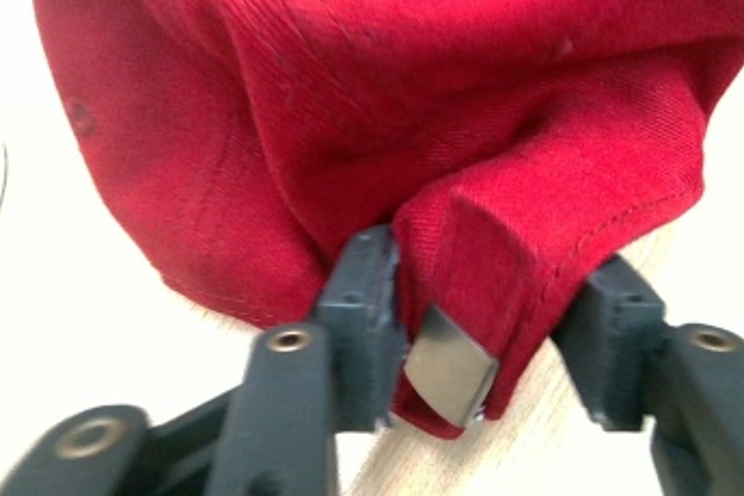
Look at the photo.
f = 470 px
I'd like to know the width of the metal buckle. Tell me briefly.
Just about 1.7 centimetres.

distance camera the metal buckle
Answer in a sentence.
That's 8.6 centimetres.

